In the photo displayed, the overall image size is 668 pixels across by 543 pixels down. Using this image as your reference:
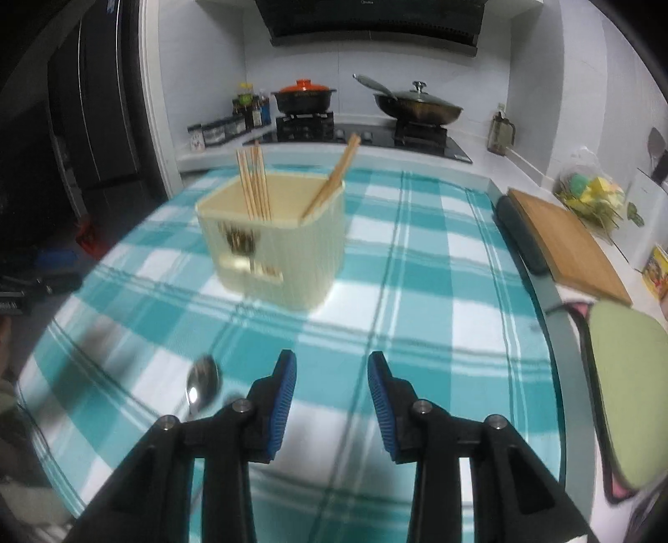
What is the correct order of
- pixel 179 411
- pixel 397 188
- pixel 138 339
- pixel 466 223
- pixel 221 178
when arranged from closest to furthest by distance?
pixel 179 411 → pixel 138 339 → pixel 466 223 → pixel 397 188 → pixel 221 178

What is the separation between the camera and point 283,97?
28.91 inches

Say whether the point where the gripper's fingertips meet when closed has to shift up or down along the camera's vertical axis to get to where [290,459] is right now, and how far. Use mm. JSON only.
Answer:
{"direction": "down", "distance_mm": 116}

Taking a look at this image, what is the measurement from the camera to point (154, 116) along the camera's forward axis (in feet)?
1.829

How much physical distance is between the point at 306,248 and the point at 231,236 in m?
0.084

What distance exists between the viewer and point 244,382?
24.7 centimetres

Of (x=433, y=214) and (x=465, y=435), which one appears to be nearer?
(x=465, y=435)

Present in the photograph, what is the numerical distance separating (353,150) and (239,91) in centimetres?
111.6

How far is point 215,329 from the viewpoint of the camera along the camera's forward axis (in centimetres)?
29.5

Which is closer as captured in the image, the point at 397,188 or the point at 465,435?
the point at 465,435

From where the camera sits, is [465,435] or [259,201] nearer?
[465,435]

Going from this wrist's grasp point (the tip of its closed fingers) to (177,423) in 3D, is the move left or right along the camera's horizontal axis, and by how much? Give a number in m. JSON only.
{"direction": "left", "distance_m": 0.047}

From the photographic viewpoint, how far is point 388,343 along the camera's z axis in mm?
279

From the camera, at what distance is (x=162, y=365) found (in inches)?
9.97

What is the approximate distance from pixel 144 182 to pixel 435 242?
40.88 inches

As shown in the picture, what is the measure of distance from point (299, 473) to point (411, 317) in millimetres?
216

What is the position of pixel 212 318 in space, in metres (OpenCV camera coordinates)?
(-0.152, 0.038, 0.308)

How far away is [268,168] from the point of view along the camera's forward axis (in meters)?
0.684

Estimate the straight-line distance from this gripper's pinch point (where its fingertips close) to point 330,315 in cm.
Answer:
18.0

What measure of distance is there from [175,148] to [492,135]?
1268 mm

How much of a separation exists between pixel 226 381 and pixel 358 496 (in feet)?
0.578

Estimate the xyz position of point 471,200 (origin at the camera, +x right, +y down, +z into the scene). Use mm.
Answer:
(359, -224, 550)

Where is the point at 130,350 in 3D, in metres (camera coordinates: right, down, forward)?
(-0.271, 0.083, 0.265)

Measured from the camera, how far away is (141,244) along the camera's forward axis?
0.444 meters

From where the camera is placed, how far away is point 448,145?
0.745m

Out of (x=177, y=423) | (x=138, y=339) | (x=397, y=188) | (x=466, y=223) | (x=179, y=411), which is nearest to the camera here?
(x=177, y=423)

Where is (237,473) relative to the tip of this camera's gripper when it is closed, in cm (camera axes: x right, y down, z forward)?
(-2.3, 0.8, -8.2)
